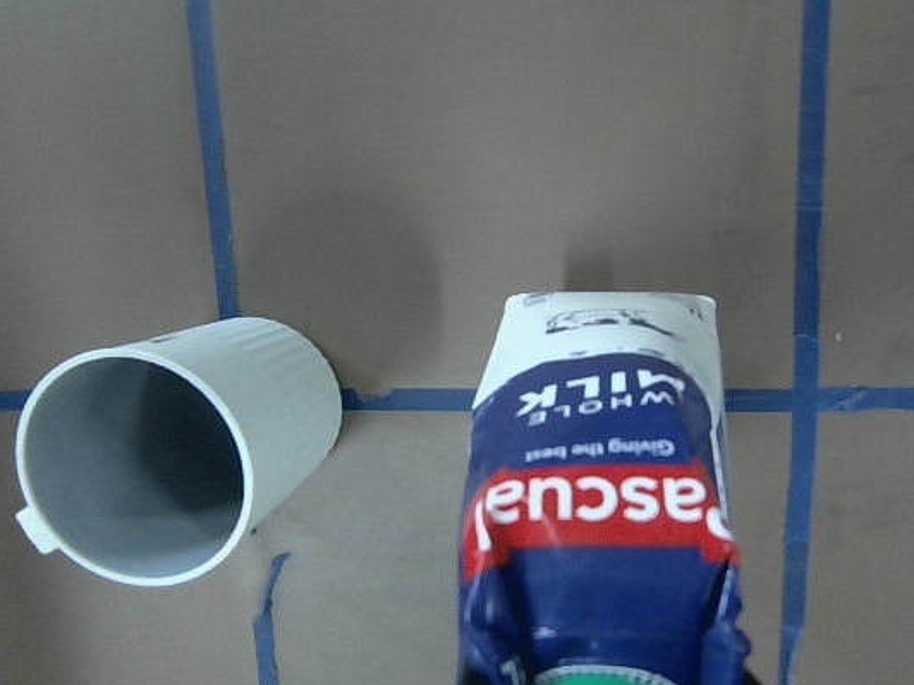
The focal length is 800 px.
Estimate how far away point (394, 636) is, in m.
0.375
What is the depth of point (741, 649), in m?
0.140
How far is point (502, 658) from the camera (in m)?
0.128
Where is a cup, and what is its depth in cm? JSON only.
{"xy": [162, 445], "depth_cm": 33.6}
